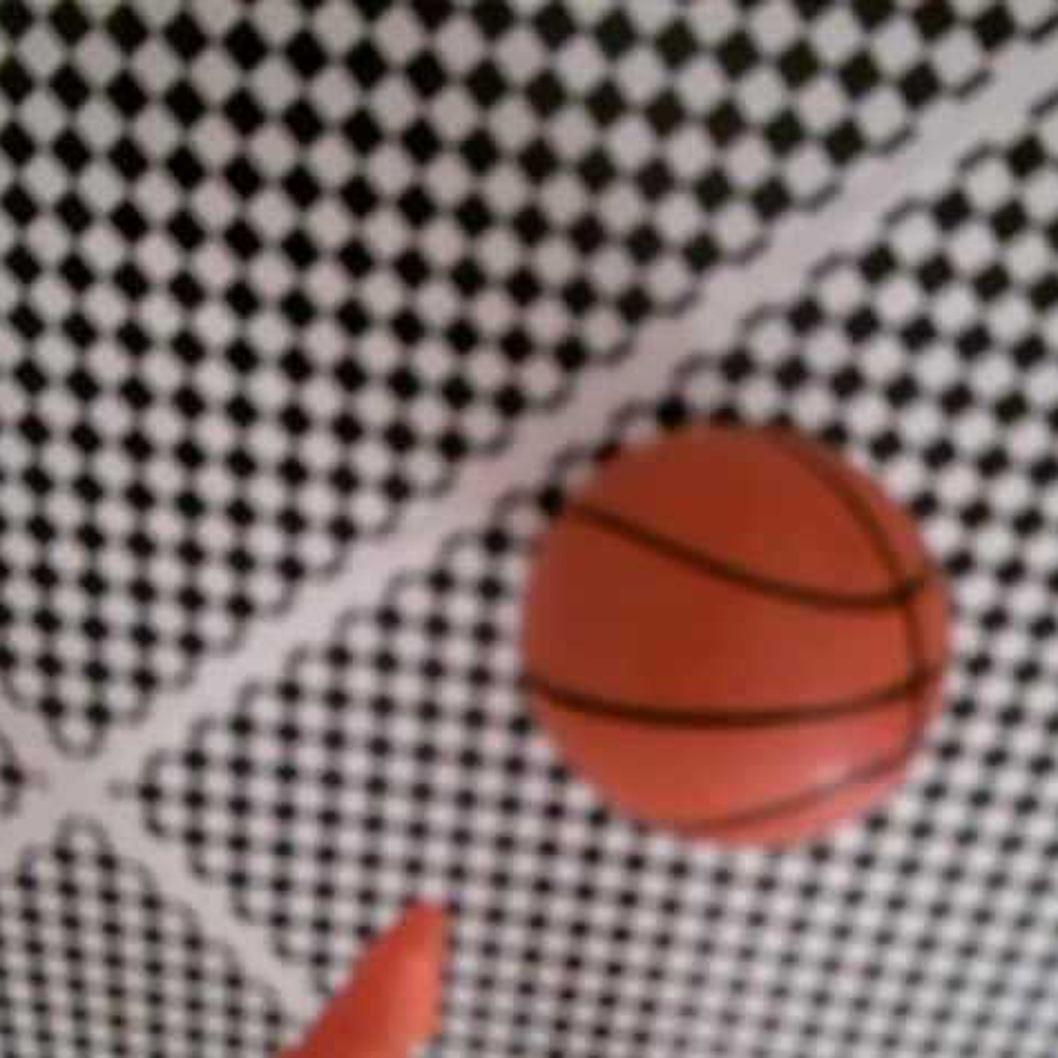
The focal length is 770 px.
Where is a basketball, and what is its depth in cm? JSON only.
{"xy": [728, 630], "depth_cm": 8.4}
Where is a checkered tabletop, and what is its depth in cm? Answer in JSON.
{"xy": [168, 331], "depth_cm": 13.0}
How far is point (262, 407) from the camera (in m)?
0.133
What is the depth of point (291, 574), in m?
0.146
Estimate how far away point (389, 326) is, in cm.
13.3
